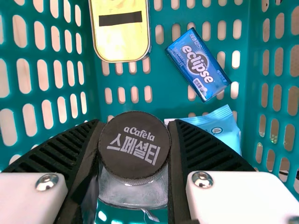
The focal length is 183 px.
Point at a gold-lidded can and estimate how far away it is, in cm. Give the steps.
Location: (120, 30)
Opposite edges: (92, 31), (149, 28)
Size in the image = √((149 - 92)² + (31 - 28)²) = 57 px
Real size ≈ 5.6 cm
Distance from the camera = focal length · real size / size in the image = 183 · 5.6 / 57 = 18.0 cm
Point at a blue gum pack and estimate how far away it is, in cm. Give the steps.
Location: (199, 64)
Opposite edges: (178, 38), (217, 94)
Size in the image = √((217 - 178)² + (94 - 38)²) = 68 px
Real size ≈ 7.6 cm
Distance from the camera = focal length · real size / size in the image = 183 · 7.6 / 68 = 20.5 cm
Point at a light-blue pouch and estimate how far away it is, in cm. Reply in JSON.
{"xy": [216, 125], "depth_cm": 21.2}
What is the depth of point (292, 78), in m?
0.157
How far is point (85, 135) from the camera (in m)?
0.104
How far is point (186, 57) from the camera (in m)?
0.201
